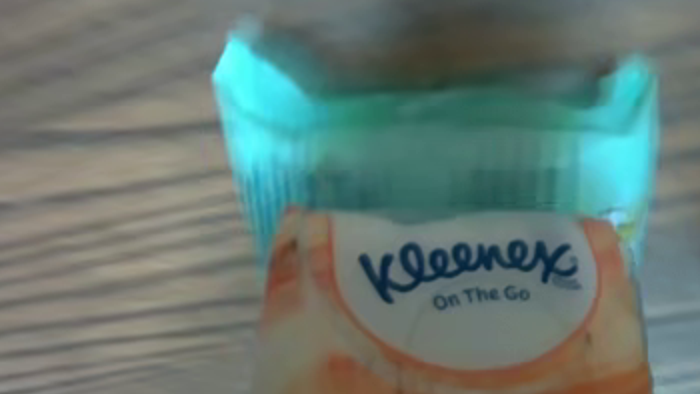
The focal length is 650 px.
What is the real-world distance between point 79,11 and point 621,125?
11.2 cm

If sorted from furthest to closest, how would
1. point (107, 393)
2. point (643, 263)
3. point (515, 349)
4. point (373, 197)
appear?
point (107, 393)
point (643, 263)
point (373, 197)
point (515, 349)

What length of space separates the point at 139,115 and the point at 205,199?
22 mm

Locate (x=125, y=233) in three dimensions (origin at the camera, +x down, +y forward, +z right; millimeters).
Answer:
(8, 153, -49)

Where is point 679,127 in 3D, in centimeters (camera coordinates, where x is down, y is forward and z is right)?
(-1.5, 12.7, 6.8)

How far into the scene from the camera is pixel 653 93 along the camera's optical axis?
126 mm

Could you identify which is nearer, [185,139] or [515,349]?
[515,349]

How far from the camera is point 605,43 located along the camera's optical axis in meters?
0.125

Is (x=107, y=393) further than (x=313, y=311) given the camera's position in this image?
Yes

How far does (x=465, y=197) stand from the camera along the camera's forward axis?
11.0cm

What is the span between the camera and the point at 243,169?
0.140 meters

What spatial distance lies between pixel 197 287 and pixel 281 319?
8.1 centimetres

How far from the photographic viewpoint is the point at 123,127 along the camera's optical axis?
14.6cm

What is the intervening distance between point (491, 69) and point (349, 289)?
0.072 m

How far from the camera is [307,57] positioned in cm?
13.6

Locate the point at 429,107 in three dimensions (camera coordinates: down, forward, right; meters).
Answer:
(-0.018, 0.127, 0.016)

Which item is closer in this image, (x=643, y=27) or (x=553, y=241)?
(x=553, y=241)

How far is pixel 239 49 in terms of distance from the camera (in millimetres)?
137

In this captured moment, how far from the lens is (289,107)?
0.134 meters

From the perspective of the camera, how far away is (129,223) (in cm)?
15.2

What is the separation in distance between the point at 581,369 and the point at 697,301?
0.279ft

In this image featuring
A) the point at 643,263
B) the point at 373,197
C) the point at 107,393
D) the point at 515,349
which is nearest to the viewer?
the point at 515,349

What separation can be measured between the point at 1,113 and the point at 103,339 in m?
0.054
